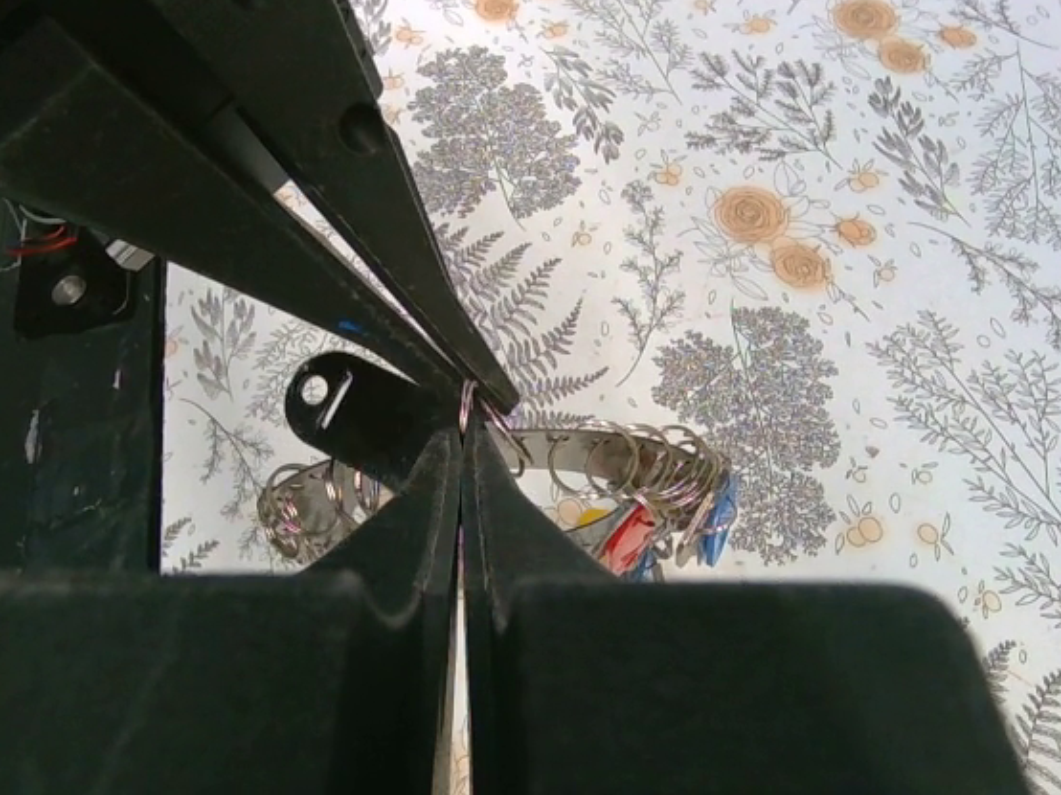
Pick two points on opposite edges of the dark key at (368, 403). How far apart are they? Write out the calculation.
True span ≈ 2.2 cm
Edges: (339, 461), (385, 371)
Span in pixels = √((385 - 339)² + (461 - 371)²) = 101 px
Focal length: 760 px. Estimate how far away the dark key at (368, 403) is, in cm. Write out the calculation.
Depth = focal length × true span / span in pixels = 760 × 2.2 / 101 = 16.6 cm
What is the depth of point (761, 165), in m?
0.43
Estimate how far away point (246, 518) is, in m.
0.36
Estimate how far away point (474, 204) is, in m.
0.44
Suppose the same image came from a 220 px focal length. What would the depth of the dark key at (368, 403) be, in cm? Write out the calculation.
Depth = focal length × true span / span in pixels = 220 × 2.2 / 101 = 4.8 cm
